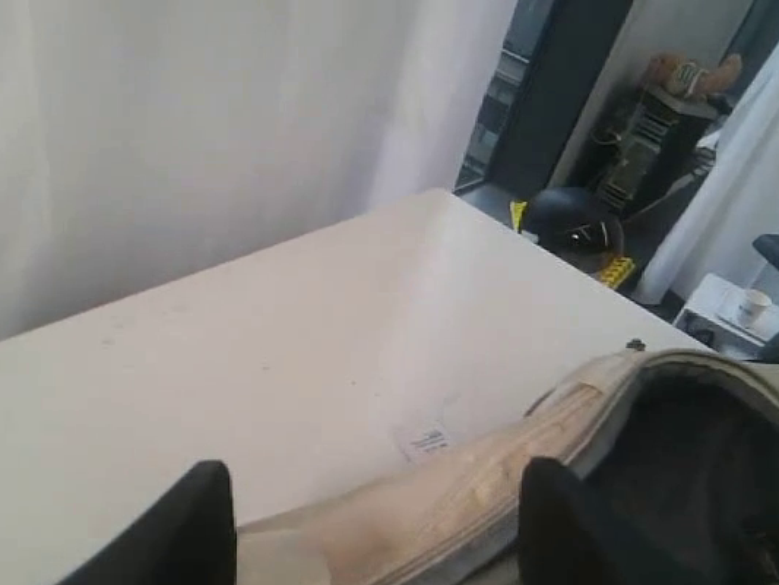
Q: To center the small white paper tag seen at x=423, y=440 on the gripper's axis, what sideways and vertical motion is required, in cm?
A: right by 4.2 centimeters, down by 21.1 centimeters
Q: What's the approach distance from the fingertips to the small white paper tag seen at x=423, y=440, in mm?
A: about 385 millimeters
